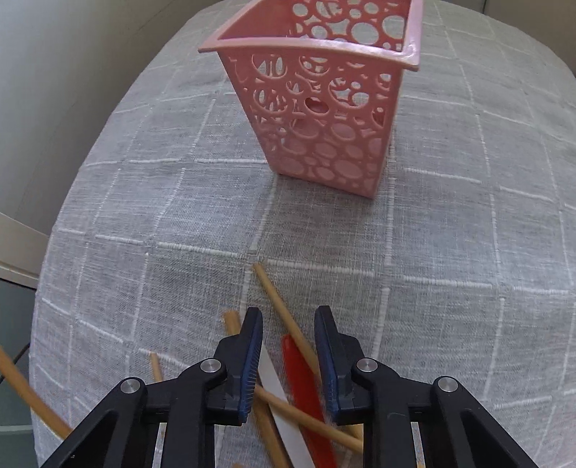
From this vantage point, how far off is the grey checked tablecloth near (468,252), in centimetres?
It's roughly 12.4 centimetres from the lens.
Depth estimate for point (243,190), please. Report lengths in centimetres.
Approximately 16.7 centimetres.
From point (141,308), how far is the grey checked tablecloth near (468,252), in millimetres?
Just about 217 millimetres.
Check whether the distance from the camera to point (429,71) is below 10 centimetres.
no
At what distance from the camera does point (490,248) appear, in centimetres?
Roughly 12.1 centimetres from the viewpoint.
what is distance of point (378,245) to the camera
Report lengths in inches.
I'd estimate 5.4 inches.
